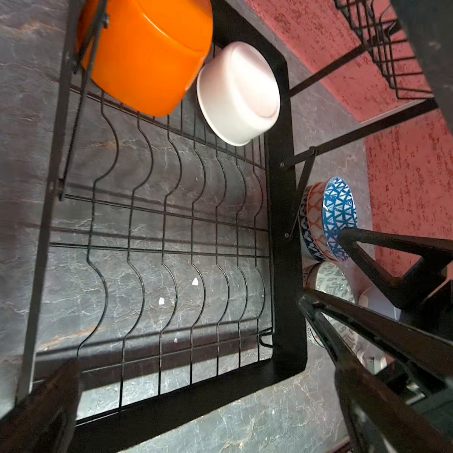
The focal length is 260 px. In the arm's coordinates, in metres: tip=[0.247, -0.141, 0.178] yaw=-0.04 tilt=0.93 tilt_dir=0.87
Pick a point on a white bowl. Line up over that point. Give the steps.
White bowl: pixel (238, 91)
Spot straight below the gripper: (82, 324)
Offset right in the picture ≈ 0.117 m
Offset up in the picture ≈ 0.225 m
Picture right, in the arm's axes = (cos(yaw), sin(yaw)) = (cos(-0.04), sin(-0.04)) = (0.999, -0.040)
Picture up, in the arm's axes = (-sin(yaw), cos(yaw)) = (0.040, 0.999)
Move = offset right · picture right + offset up · picture up = 0.117 · (0.999, -0.040) + 0.225 · (0.040, 0.999) = (0.126, 0.220) m
New position = tip + move = (0.247, -0.141) + (0.126, 0.220) = (0.373, 0.079) m
Length of the move = √(0.126² + 0.220²) = 0.254 m
Lined up to begin with (within 0.02 m)? 0.254 ≥ 0.02, so no
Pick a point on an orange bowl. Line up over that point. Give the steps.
Orange bowl: pixel (155, 41)
Spot straight below the gripper: (82, 324)
Offset right in the picture ≈ 0.008 m
Offset up in the picture ≈ 0.202 m
Picture right, in the arm's axes = (cos(yaw), sin(yaw)) = (cos(-0.04), sin(-0.04)) = (0.999, -0.040)
Picture up, in the arm's axes = (-sin(yaw), cos(yaw)) = (0.040, 0.999)
Move = offset right · picture right + offset up · picture up = 0.008 · (0.999, -0.040) + 0.202 · (0.040, 0.999) = (0.016, 0.201) m
New position = tip + move = (0.247, -0.141) + (0.016, 0.201) = (0.263, 0.060) m
Length of the move = √(0.016² + 0.201²) = 0.202 m
Lined up to begin with (within 0.02 m)? 0.202 ≥ 0.02, so no
